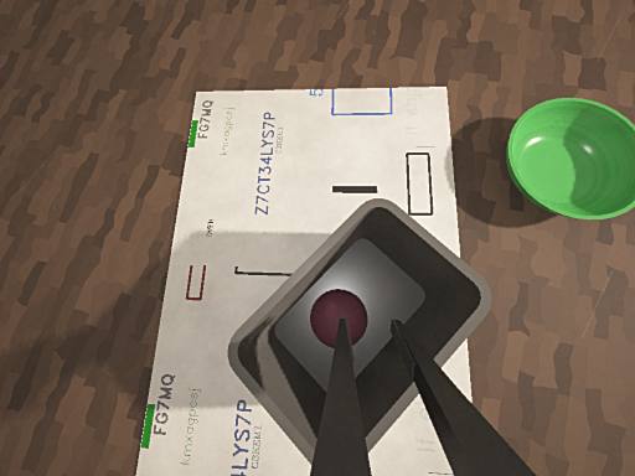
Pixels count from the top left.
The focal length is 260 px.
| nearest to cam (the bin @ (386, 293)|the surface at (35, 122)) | the bin @ (386, 293) |
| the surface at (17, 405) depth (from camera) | 21.7 cm |
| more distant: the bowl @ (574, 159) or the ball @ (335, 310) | the bowl |
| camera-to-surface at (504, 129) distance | 24.1 cm |
